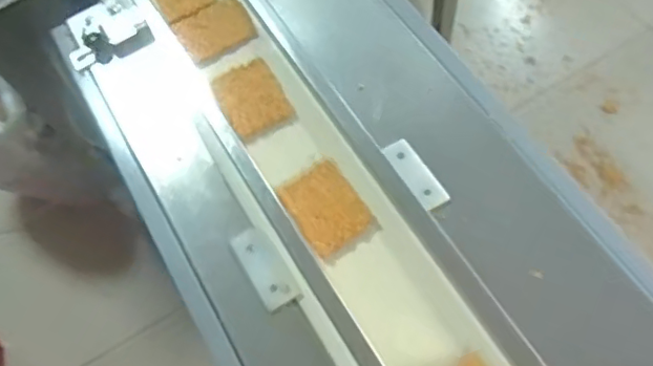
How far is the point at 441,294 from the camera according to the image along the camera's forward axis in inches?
22.66

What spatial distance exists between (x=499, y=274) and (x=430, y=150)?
5.80 inches

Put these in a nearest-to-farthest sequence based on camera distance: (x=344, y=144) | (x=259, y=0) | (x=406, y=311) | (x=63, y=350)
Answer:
1. (x=406, y=311)
2. (x=344, y=144)
3. (x=259, y=0)
4. (x=63, y=350)

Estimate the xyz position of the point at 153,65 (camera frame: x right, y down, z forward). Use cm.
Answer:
(-20.8, -14.2, 73.1)

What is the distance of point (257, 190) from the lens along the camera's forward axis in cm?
62.1

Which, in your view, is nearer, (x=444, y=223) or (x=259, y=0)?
(x=444, y=223)

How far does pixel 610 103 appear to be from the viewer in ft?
4.674

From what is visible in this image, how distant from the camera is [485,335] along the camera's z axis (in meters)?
0.549

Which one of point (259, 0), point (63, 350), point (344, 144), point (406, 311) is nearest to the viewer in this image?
point (406, 311)

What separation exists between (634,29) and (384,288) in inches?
50.62

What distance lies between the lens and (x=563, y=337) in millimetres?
547

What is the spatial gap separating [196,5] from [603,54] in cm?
115.1

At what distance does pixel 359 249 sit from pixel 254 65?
258 mm

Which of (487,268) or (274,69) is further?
(274,69)

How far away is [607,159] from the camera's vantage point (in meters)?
1.358

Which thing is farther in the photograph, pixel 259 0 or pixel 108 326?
pixel 108 326

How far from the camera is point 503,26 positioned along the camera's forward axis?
1600 mm

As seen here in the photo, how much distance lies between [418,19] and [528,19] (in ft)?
3.212

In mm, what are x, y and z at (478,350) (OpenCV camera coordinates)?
(133, 147, 539)

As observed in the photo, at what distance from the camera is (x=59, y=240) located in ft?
4.579

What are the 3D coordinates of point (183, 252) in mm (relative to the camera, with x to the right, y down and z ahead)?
(-148, 71, 626)

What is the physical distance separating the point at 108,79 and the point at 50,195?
769 mm

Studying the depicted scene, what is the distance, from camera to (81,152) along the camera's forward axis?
4.347ft
